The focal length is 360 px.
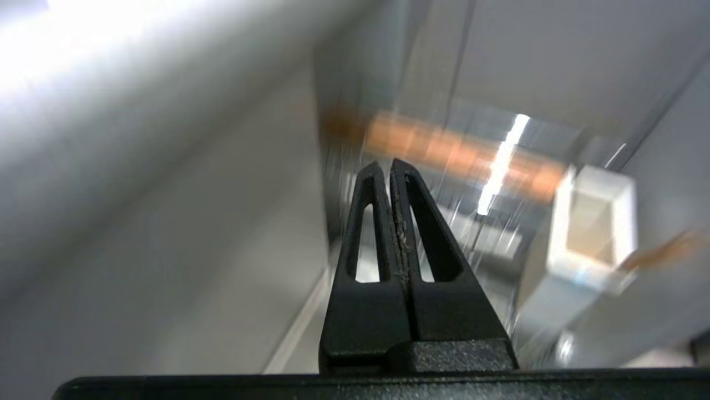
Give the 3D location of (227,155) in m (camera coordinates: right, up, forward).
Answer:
(-0.085, 0.034, 0.242)

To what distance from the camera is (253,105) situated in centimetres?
25.0

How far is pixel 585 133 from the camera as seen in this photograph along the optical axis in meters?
0.59

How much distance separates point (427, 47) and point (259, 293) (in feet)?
1.55

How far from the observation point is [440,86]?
0.63m

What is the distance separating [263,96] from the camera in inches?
10.15

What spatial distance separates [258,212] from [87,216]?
15.1 cm

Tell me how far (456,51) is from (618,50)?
8.77 inches

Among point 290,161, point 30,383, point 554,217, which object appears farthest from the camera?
point 554,217

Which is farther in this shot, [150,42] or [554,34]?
[554,34]

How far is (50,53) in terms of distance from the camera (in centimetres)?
14.6

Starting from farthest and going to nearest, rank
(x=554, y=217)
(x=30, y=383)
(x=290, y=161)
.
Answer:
(x=554, y=217)
(x=290, y=161)
(x=30, y=383)

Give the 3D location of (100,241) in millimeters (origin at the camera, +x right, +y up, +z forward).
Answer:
(-121, -17, 171)

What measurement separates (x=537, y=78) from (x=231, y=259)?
532 mm

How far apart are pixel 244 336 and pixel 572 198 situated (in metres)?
0.44

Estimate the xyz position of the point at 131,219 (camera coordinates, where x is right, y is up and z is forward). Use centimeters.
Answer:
(-11.4, -0.6, 18.4)

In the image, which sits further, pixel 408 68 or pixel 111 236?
pixel 408 68

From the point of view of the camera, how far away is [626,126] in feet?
1.84

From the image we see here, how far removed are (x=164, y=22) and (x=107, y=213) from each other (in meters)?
0.10

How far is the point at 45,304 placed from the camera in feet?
0.51

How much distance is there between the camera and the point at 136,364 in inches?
8.66

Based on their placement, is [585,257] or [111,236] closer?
[111,236]

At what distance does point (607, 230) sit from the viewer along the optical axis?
0.42 meters
